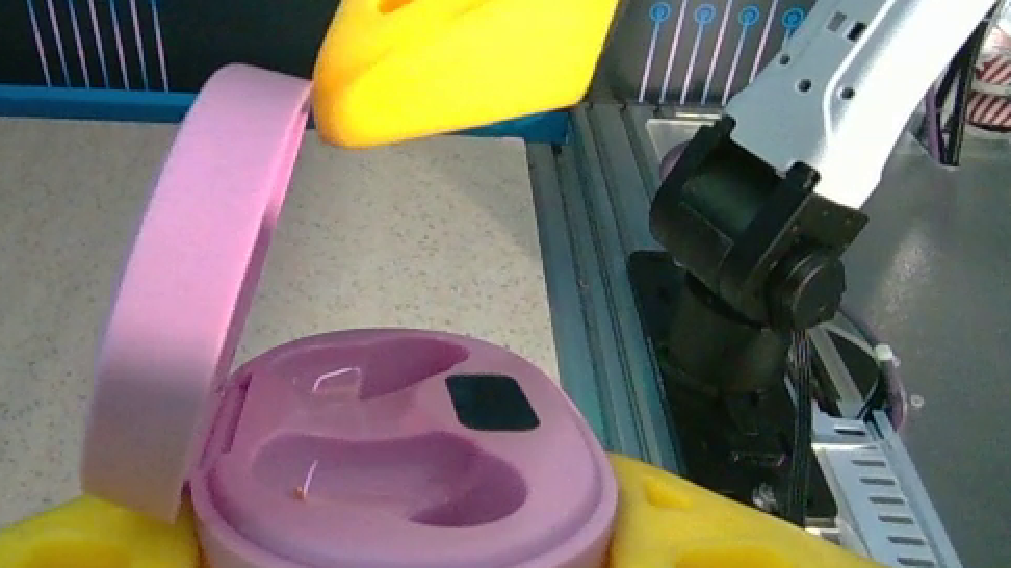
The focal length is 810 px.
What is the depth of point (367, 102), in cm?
8.4
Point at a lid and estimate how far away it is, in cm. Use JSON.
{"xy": [196, 286], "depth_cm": 5.8}
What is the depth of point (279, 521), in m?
0.063
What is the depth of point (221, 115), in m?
0.068
